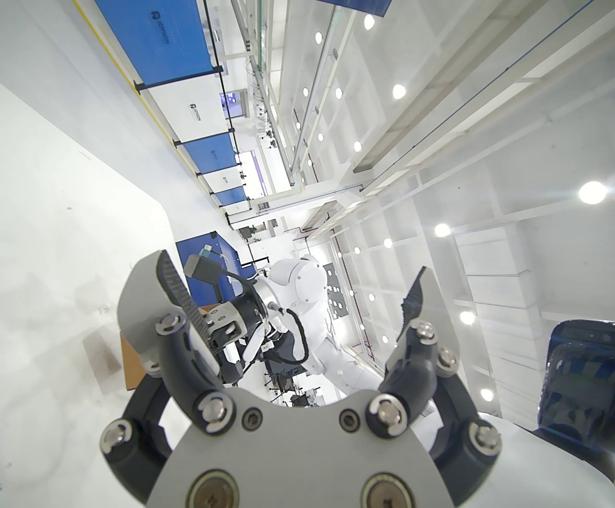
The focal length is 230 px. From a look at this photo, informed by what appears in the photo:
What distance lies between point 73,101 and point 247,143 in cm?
487.0

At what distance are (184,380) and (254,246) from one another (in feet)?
21.949

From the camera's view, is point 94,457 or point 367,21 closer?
point 94,457

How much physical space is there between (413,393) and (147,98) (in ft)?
13.891

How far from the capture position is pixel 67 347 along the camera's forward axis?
10.38 inches

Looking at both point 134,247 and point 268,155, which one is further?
point 268,155

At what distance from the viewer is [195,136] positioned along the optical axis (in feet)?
12.966

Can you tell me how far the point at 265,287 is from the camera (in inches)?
14.77

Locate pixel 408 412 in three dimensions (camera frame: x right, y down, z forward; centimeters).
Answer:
(3.0, 4.2, 6.1)

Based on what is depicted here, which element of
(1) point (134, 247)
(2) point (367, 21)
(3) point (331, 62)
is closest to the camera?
(1) point (134, 247)

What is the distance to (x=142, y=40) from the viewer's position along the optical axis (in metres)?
2.205

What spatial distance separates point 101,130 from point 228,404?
249.3cm

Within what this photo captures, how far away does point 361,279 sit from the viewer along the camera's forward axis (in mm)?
7129

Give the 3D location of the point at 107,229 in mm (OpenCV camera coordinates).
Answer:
(-366, -58, 422)

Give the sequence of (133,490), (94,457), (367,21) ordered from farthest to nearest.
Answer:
(367,21) > (94,457) > (133,490)

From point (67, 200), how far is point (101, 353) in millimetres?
241

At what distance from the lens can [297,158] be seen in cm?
669.3

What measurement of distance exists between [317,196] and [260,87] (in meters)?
3.138

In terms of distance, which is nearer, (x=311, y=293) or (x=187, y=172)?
(x=311, y=293)

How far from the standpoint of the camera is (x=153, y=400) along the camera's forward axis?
0.075 meters

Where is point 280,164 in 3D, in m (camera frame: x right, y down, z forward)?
(-0.522, -2.604, 6.260)

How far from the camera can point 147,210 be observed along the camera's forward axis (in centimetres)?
62.3

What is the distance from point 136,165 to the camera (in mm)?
2194
